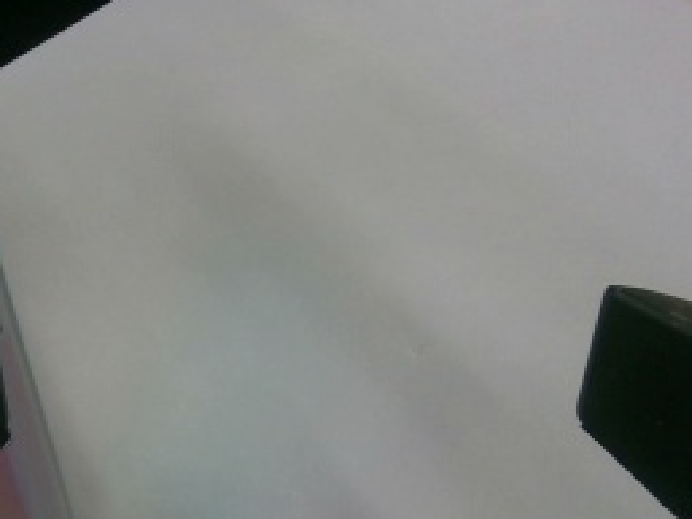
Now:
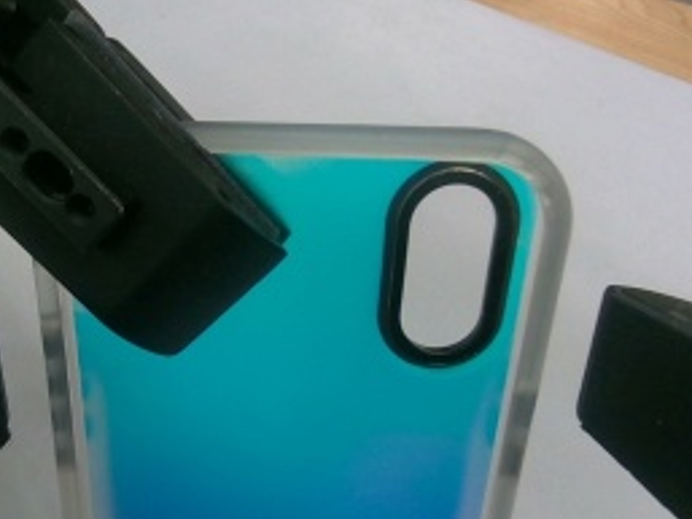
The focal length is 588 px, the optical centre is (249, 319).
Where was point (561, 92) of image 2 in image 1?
[595, 30]
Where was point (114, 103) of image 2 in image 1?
moved
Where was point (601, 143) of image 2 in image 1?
[628, 75]
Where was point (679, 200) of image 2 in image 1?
out of view
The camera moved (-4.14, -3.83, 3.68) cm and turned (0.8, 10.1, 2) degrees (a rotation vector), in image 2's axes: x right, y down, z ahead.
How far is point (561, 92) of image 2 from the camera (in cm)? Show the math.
Same point in image 1: (595, 30)
Lens distortion: small
Without the rotation = (595, 30) rotated by (-0.8, -10.1, -2) degrees = (457, 53)
Parallax in x = 457 - 561 = -104 px
Pixels from centre = 457 - 249 = 208 px
Depth = (focal length · move right - pixels from centre · move ahead) / parallax = (588 · (-4.14) - 208 · 3.68) / (-104) = (-2434.32 - 765.44) / (-104) = -3199.76 / (-104) = 30.8 cm
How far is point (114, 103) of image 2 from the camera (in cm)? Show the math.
Same point in image 1: it moved, so can't triangulate
Depth by eye ≈ 6.7 cm
